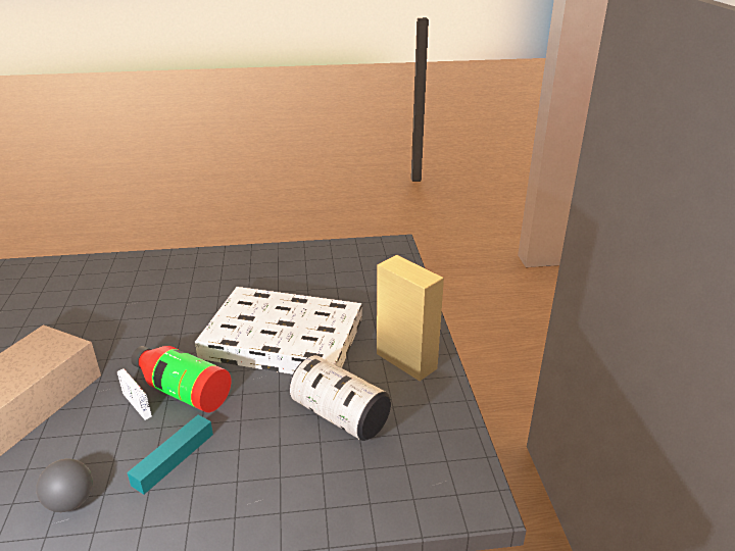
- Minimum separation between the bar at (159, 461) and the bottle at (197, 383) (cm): 1.1 cm
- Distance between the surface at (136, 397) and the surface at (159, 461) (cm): 11.4 cm
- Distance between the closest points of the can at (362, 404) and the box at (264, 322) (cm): 0.9 cm
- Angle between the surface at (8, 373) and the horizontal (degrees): 0 deg
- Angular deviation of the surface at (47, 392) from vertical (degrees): 0 deg
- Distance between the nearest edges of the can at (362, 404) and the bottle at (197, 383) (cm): 8.5 cm
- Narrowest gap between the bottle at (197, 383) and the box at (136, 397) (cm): 1.6 cm
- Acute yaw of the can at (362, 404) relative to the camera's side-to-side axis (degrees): 39 deg
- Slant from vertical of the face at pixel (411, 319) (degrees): 0 deg
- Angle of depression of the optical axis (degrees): 32 deg
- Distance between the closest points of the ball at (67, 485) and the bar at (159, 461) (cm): 3.6 cm
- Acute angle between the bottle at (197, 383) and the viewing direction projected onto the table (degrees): 59 deg
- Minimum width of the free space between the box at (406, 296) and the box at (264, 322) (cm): 4.2 cm
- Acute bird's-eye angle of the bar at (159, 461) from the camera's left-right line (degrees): 57 deg
